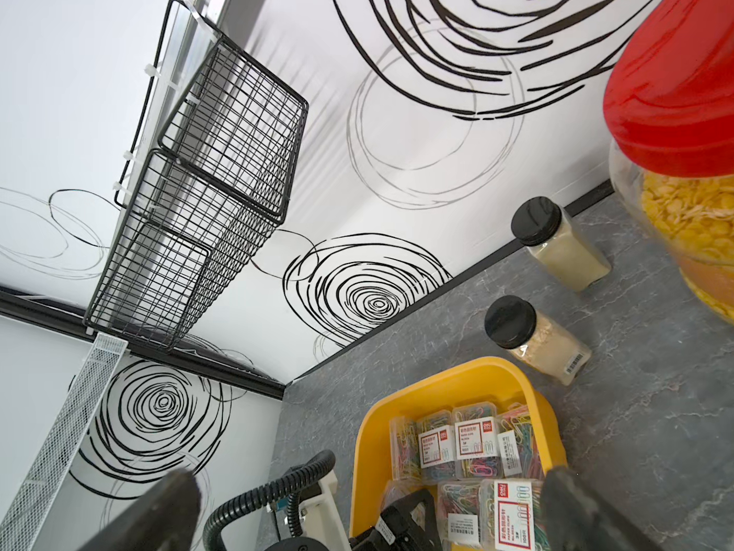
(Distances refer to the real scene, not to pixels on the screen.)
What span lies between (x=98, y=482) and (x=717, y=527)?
2.828ft

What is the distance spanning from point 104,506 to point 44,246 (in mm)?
444

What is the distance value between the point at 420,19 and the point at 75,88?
36.2cm

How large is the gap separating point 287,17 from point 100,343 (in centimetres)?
63.7

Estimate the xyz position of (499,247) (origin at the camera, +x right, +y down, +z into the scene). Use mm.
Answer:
(195, -38, 519)

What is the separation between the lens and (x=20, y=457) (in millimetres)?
591

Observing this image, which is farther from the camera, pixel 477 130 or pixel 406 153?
pixel 406 153

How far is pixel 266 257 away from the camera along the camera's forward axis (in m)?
0.583

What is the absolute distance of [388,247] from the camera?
1.781 feet

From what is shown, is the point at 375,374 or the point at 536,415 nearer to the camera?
the point at 536,415

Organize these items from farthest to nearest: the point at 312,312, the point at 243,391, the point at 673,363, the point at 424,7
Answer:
the point at 243,391
the point at 312,312
the point at 424,7
the point at 673,363

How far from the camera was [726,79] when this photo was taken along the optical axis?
0.144m

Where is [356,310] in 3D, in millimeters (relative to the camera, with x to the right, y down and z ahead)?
(-20, 62, 671)

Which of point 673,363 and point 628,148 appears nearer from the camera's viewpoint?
point 628,148

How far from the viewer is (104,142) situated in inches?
16.80

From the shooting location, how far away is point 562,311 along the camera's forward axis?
14.80 inches

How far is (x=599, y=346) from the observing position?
0.332m

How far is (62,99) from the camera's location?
0.388m

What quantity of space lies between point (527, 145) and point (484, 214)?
101 mm

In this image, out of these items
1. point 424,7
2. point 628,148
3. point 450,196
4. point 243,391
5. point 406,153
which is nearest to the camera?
point 628,148

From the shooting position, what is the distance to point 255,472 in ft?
2.651

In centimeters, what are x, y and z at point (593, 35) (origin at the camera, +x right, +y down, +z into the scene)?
(20.5, -20.1, 32.0)

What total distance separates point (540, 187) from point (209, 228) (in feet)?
1.418
